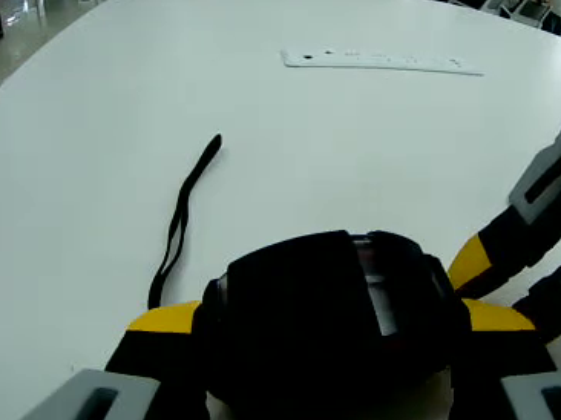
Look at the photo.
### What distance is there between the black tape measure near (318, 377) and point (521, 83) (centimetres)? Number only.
54.5

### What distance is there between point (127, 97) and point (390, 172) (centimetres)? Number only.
26.6

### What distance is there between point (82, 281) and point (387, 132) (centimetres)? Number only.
26.0

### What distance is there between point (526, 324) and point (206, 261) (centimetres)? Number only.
15.5

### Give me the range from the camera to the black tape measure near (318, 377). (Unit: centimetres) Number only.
7.2

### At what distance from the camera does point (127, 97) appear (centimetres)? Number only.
29.7

